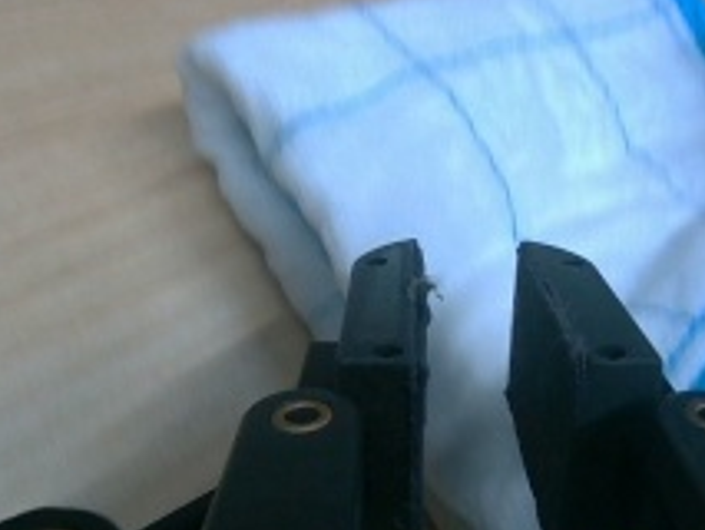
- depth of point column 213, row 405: 12 centimetres
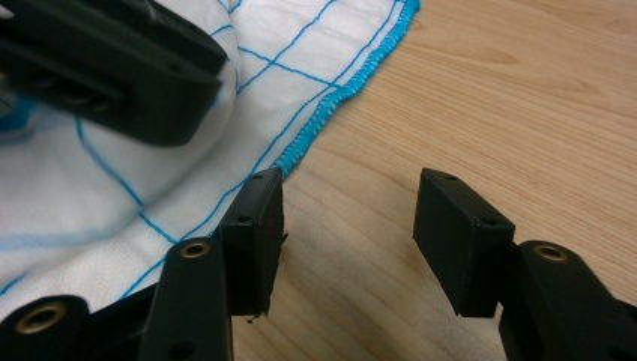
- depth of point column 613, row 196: 12 centimetres
